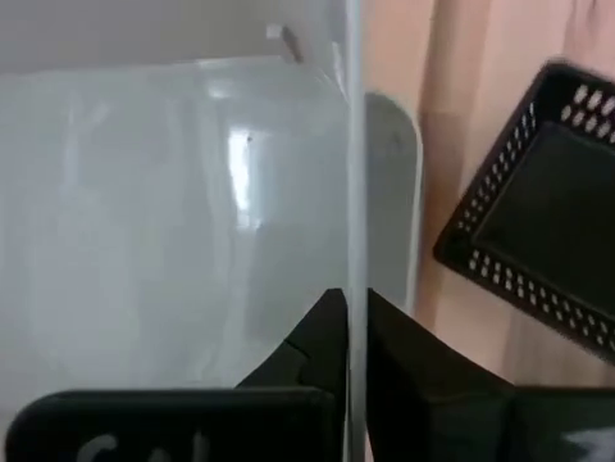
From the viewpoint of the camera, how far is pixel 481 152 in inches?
10.29

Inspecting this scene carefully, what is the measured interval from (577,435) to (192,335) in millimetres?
188

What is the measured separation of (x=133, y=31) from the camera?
18.8 cm

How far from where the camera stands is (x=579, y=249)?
0.794 feet

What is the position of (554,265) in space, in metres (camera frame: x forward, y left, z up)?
(0.247, -0.148, -0.020)

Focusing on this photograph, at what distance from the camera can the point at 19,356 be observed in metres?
0.215

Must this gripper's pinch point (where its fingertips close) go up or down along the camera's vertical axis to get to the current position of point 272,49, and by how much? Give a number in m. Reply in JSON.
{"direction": "up", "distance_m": 0.104}

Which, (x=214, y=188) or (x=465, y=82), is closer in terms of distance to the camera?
(x=214, y=188)

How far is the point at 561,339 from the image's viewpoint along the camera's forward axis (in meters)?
0.247

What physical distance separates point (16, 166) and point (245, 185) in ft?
0.409

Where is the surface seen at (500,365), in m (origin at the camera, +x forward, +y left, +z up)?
(0.260, -0.122, -0.085)

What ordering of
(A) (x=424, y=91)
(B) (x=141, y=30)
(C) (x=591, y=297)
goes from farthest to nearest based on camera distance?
(A) (x=424, y=91) > (C) (x=591, y=297) > (B) (x=141, y=30)

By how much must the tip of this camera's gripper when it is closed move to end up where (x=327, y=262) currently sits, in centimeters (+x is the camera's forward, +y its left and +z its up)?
(8.4, 0.1, 0.6)

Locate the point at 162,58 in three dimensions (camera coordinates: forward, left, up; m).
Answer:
(0.200, 0.070, 0.083)

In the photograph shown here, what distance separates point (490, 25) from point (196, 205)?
0.694 feet

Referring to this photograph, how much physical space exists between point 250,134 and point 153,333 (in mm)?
109

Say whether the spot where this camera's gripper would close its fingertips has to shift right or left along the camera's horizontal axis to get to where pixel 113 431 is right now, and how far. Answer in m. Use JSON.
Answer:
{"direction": "left", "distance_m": 0.027}

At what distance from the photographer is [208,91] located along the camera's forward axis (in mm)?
200

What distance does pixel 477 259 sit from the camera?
0.245 meters

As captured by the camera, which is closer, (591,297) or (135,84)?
(135,84)

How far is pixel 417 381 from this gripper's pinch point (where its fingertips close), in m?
0.049

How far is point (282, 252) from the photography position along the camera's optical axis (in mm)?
197

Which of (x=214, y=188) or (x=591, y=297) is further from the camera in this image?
(x=591, y=297)

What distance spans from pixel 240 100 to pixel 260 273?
3.27 inches

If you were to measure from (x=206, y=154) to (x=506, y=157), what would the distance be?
15.8cm

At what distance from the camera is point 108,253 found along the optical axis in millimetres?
207

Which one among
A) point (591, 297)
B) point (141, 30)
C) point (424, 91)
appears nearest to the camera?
point (141, 30)
